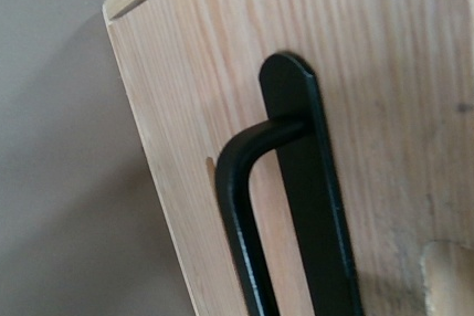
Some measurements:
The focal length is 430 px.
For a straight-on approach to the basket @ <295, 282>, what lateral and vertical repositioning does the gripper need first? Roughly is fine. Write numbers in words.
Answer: No basket in this image.
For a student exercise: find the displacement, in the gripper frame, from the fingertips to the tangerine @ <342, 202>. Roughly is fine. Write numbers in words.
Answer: Tangerine not found.
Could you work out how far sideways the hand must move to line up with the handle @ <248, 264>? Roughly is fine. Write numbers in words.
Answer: Three centimetres to the right.
